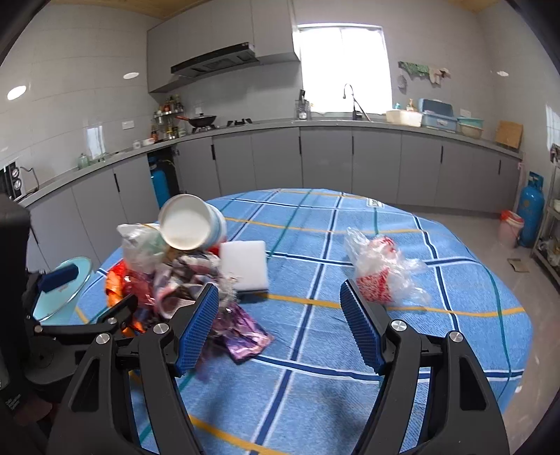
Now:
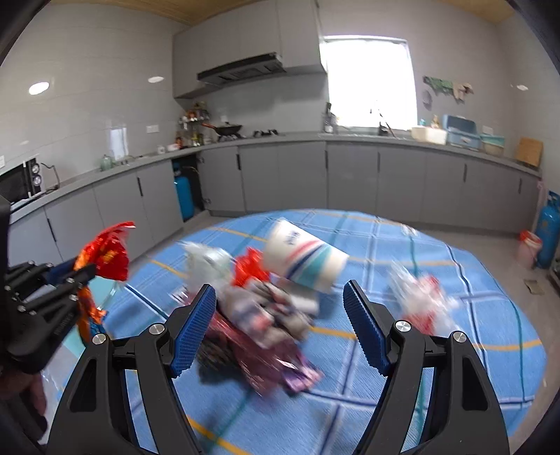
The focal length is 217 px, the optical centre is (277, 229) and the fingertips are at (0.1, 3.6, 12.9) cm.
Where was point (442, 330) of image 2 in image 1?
[400, 291]
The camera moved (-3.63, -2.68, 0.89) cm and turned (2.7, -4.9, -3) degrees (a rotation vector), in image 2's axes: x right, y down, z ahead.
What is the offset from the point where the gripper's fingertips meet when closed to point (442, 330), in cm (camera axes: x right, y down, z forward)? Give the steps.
Same point in image 1: (400, 291)
Lens distortion: too large to triangulate
Depth by eye ≈ 14.2 cm
Right of the camera ≈ 15.6 cm
Down from the camera ≈ 9.5 cm
From the fingertips = (right, down, depth) - fingertips = (15.6, 9.5, 14.2) - (0.1, 3.6, 12.9) = (15.5, 5.9, 1.3) cm
Between the fingers? no
